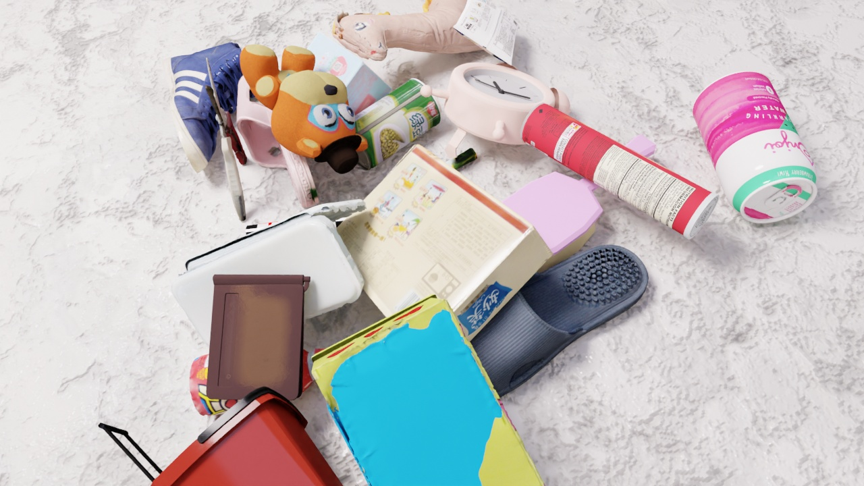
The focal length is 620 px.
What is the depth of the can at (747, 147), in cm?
69.1
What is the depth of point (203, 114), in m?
0.796
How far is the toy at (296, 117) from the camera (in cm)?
70.7
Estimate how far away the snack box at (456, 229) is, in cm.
62.8
